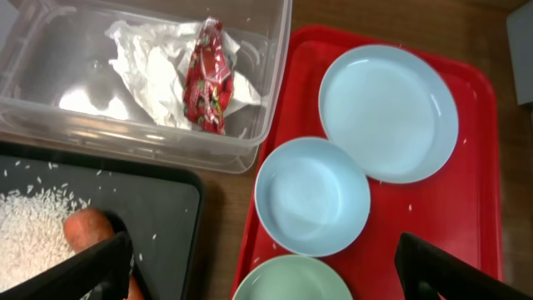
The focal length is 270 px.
In an upside-down mirrored copy of this picture, flipped only top to bottom, which half holds the orange carrot: right or left?
left

From the camera's view, would pushing the red wrapper on its right side make it slide toward the orange carrot?
yes

